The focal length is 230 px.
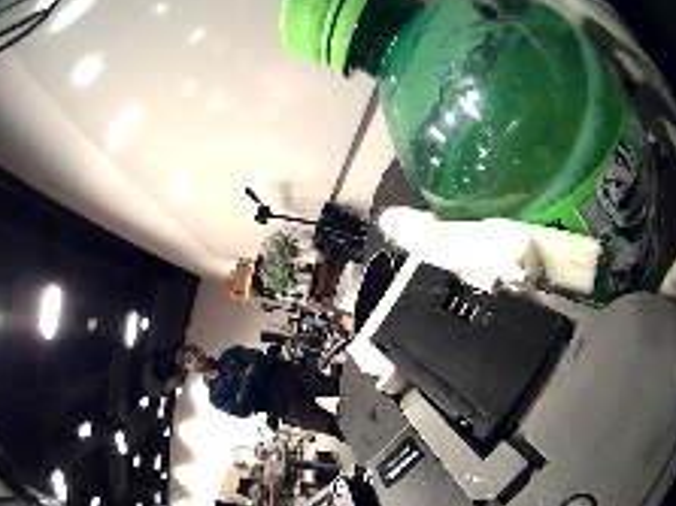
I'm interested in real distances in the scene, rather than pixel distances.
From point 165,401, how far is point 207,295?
3564 millimetres

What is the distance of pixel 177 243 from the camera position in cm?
295.6

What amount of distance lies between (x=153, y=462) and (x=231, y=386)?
21.416ft

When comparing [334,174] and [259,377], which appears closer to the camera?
[334,174]

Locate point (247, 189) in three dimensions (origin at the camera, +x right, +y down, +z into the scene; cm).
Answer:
(-41.7, -31.0, 103.2)

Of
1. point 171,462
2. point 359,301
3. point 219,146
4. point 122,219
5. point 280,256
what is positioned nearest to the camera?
point 359,301

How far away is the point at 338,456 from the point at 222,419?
461.7 centimetres

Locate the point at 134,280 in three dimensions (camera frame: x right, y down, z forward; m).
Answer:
(-4.455, 0.472, 3.931)

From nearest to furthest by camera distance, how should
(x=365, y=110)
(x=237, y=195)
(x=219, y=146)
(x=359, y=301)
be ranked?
(x=359, y=301) < (x=365, y=110) < (x=219, y=146) < (x=237, y=195)

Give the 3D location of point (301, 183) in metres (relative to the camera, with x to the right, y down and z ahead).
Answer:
(-0.171, -0.346, 1.122)

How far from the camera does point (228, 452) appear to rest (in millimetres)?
4628

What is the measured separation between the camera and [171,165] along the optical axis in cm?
106.9

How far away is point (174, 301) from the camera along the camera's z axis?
546.2 cm

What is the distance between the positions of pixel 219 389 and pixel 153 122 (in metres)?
1.662

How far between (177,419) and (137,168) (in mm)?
7484

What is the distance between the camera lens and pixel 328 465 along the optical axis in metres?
2.184

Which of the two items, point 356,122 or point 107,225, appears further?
point 107,225

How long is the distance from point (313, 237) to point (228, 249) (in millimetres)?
1615

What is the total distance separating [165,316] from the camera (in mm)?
5048

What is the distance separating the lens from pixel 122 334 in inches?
133.90

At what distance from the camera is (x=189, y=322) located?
235.70 inches

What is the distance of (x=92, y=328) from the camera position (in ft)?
8.632

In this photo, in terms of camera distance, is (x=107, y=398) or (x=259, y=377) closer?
(x=259, y=377)
